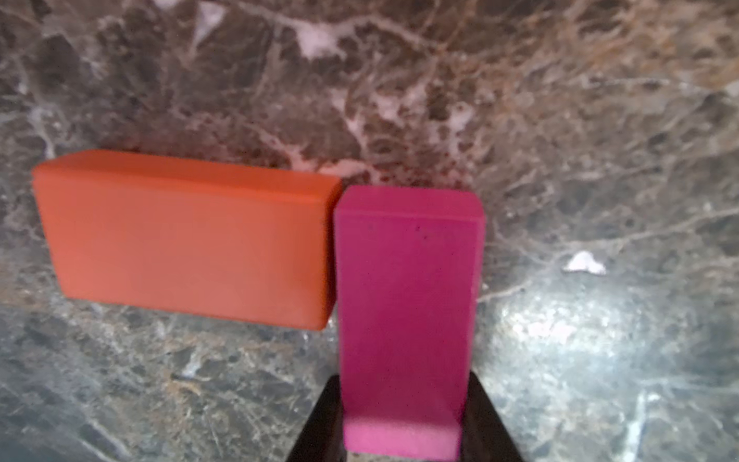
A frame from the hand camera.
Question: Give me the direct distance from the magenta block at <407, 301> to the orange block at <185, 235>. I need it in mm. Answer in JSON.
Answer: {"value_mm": 46}

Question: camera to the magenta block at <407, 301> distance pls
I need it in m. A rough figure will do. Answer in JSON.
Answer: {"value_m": 0.07}

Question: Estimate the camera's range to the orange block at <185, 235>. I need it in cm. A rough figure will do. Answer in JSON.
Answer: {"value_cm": 7}

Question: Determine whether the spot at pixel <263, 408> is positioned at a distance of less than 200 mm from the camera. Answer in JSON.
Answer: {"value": true}

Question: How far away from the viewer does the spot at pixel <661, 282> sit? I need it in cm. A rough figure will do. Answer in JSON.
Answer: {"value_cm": 8}

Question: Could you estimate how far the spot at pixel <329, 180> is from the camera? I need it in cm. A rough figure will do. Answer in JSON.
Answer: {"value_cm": 7}

